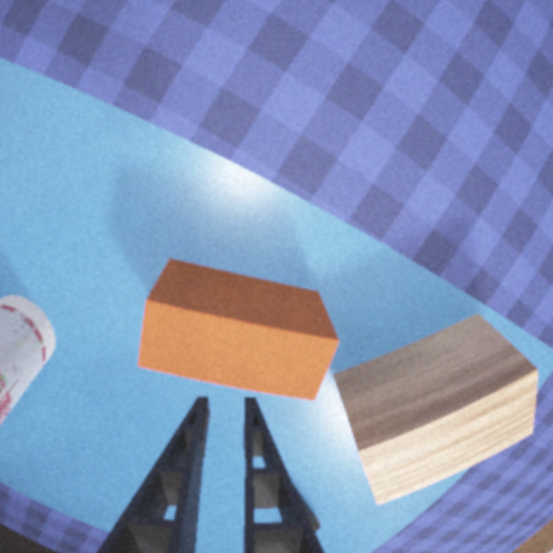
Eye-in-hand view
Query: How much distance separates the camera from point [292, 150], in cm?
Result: 19.8
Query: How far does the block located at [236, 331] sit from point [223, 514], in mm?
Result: 242
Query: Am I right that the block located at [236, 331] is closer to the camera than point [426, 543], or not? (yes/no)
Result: Yes.
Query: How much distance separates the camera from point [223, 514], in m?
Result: 0.307
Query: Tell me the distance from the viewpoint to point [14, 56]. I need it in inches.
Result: 6.4
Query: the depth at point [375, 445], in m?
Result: 0.185
